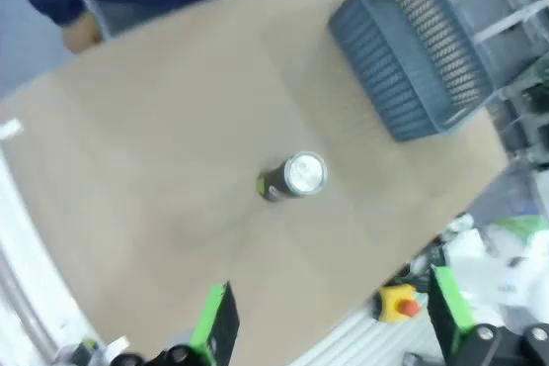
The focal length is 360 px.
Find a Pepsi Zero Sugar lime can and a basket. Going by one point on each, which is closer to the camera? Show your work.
Pepsi Zero Sugar lime can: at (299, 177), depth ≈ 43.4 cm
Basket: at (398, 31), depth ≈ 71.7 cm
Compare the depths: 43.4 < 71.7
Closer to the camera: Pepsi Zero Sugar lime can
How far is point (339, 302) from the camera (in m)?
0.587
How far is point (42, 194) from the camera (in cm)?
41.0
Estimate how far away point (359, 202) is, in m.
0.628
